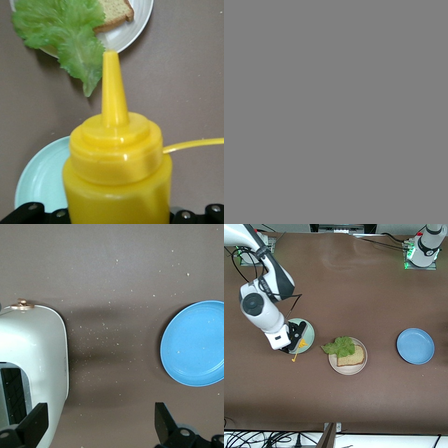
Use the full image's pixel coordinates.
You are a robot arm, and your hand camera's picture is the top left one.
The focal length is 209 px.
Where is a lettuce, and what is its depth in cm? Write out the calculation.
Position in the image: (61, 22)
Endpoints: (24, 43), (101, 43)
Apparent size = 101 - 24 = 77 px
True size ≈ 10.1 cm
Depth = focal length × true size / apparent size = 209 × 10.1 / 77 = 27.4 cm
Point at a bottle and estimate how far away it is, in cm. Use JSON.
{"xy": [115, 173], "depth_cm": 7.2}
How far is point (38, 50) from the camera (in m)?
0.314
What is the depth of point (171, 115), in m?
0.318
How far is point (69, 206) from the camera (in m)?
0.091
